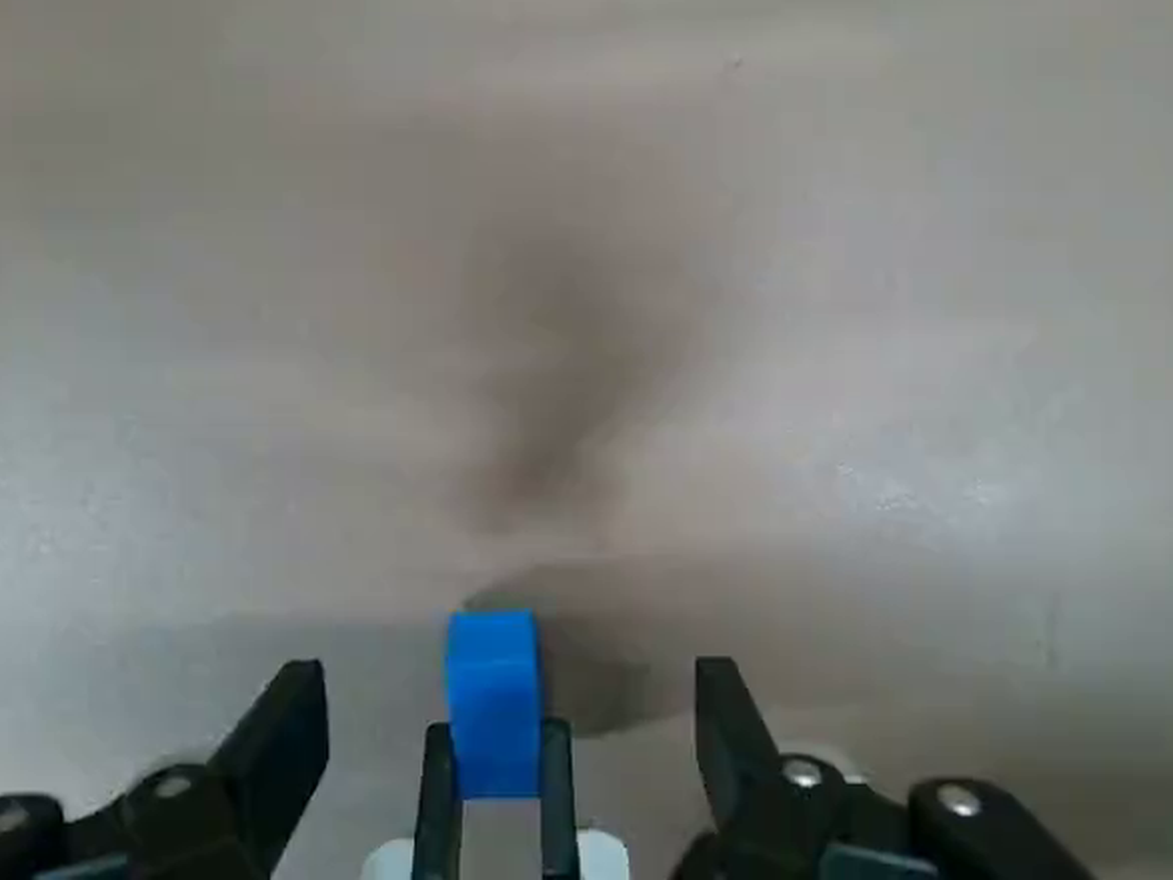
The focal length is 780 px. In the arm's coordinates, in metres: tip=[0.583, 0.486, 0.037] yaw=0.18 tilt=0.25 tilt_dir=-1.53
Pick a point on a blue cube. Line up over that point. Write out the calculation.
Blue cube: pixel (493, 691)
Where the gripper would land: (516, 674)
Gap right in the image ≈ -0.004 m
Gap up in the image ≈ 0.000 m
Image right, in the arm's axes = (cos(yaw), sin(yaw)) = (cos(0.18), sin(0.18)) = (0.984, 0.179)
Image up, in the arm's axes = (-sin(yaw), cos(yaw)) = (-0.179, 0.984)
Move = gap right × image right + gap up × image up = -0.004 × (0.984, 0.179) + 0.000 × (-0.179, 0.984) = (-0.004, -0.001) m
Goal = tip + move = (0.583, 0.486) + (-0.004, -0.001) = (0.579, 0.485) m
Length of the move = √((-0.004)² + (-0.001)²) = 0.004 m
Lined up to begin with (within 0.02 m)? 0.004 < 0.02, so yes
